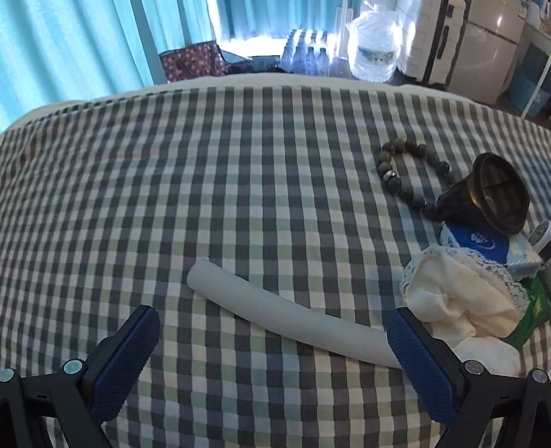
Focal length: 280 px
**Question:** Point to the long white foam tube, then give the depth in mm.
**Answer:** <283, 317>, 156 mm

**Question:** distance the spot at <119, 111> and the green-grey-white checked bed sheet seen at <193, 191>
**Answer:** 152 mm

